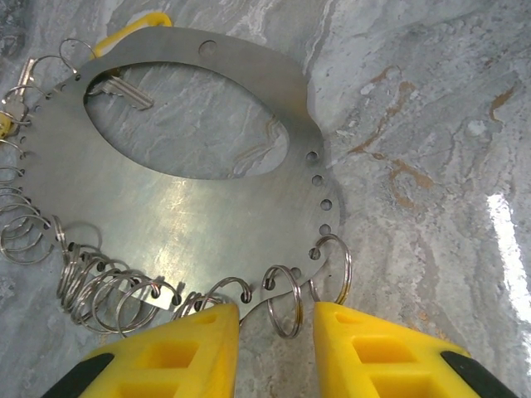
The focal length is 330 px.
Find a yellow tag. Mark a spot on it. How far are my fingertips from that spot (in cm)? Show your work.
Where the fingertips would meet: pixel (274, 321), depth ~ 9.3 cm
Yellow tag: pixel (155, 18), depth ~ 17.1 cm
Ahead = object depth - fingertip depth = 17.1 - 9.3 = 7.8 cm
Right of the fingertips ~ -6.2 cm
Down from the fingertips ~ -13.1 cm
Straight-line distance = sqrt(ahead**2 + right**2 + down**2) = sqrt(7.8**2 + (-6.2)**2 + (-13.1)**2) = 16.5 cm
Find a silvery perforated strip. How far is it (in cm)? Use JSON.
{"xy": [192, 232], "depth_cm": 13.0}
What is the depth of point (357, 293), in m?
0.107
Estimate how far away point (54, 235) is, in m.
0.149
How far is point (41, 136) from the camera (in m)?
0.168
